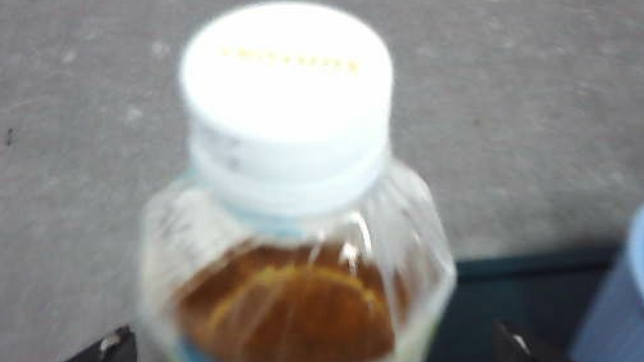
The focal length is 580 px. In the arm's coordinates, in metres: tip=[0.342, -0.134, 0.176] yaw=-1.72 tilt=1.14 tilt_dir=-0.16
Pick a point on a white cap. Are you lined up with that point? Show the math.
White cap: at (287, 71)
Going straight down, the gripper lands at: (320, 341)
Error right in the image ≈ -0.005 m
Error up in the image ≈ 0.015 m
Image right, in the arm's axes = (cos(yaw), sin(yaw)) = (cos(-1.72), sin(-1.72)) = (-0.149, -0.989)
Image up, in the arm's axes = (-sin(yaw), cos(yaw)) = (0.989, -0.149)
Move = error right * image right + error up * image up = -0.005 * (-0.149, -0.989) + 0.015 * (0.989, -0.149) = (0.016, 0.003) m
Target = tip + move = (0.342, -0.134) + (0.016, 0.003) = (0.358, -0.131) m
Length of the move = sqrt(0.016^2 + 0.003^2) = 0.016 m
Lined up (within 0.02 m)? 0.016 < 0.02, so yes
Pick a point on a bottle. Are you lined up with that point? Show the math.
Bottle: at (287, 317)
Going straight down, the gripper lands at: (320, 341)
Error right in the image ≈ -0.006 m
Error up in the image ≈ -0.006 m, after correcting for the viewing angle (in raw pixels, the point is above the landing spot)
Image right, in the arm's axes = (cos(yaw), sin(yaw)) = (cos(-1.72), sin(-1.72)) = (-0.149, -0.989)
Image up, in the arm's axes = (-sin(yaw), cos(yaw)) = (0.989, -0.149)
Move = error right * image right + error up * image up = -0.006 * (-0.149, -0.989) + (-0.006) * (0.989, -0.149) = (-0.005, 0.007) m
Target = tip + move = (0.342, -0.134) + (-0.005, 0.007) = (0.337, -0.127) m
Length of the move = sqrt((-0.005)^2 + 0.007^2) = 0.009 m
Lined up (within 0.02 m)? 0.009 < 0.02, so yes
